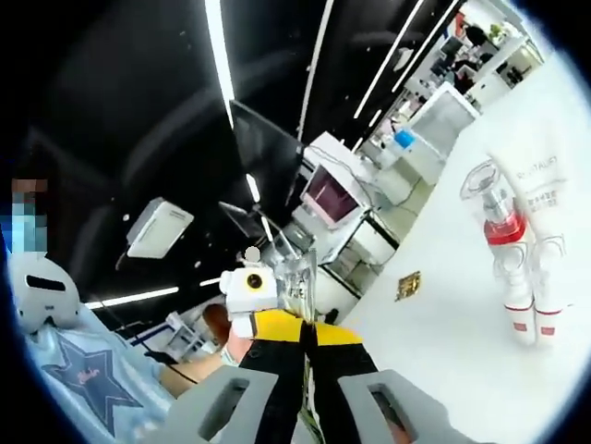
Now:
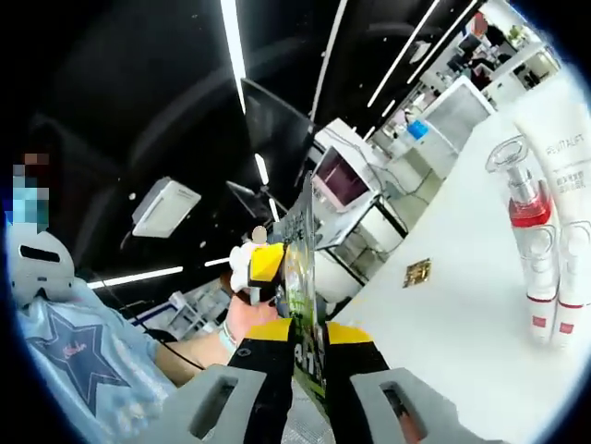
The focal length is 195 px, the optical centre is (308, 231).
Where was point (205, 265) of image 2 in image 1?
[200, 284]
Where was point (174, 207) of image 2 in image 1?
[167, 228]
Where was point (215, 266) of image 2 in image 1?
[210, 286]
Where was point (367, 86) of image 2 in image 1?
[352, 97]
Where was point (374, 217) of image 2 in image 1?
[365, 231]
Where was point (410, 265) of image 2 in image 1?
[401, 279]
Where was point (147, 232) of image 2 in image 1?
[141, 253]
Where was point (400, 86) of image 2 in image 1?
[385, 95]
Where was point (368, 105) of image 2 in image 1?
[355, 117]
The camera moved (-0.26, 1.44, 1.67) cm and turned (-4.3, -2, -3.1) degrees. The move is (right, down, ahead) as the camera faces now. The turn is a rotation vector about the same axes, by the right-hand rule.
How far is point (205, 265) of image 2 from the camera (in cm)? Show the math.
Same point in image 1: (200, 284)
Lens distortion: too large to triangulate
Estimated depth ≈ 399.3 cm
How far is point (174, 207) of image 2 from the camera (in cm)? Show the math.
Same point in image 1: (167, 228)
Lens distortion: too large to triangulate
Estimated depth ≈ 209.7 cm
